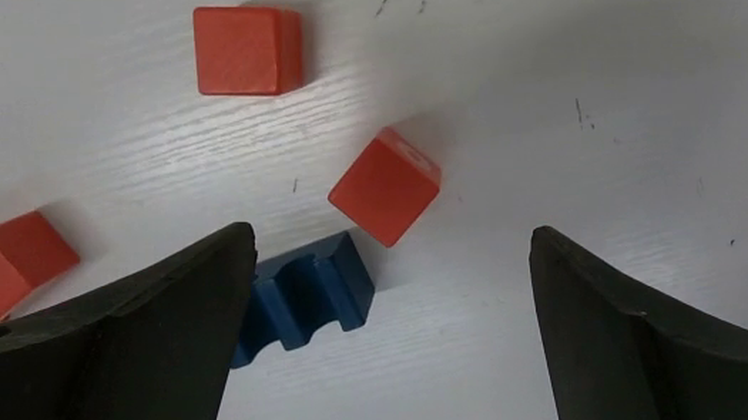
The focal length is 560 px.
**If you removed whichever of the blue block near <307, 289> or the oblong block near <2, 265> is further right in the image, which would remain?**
The oblong block.

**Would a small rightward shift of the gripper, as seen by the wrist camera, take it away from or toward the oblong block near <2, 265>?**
Away from.

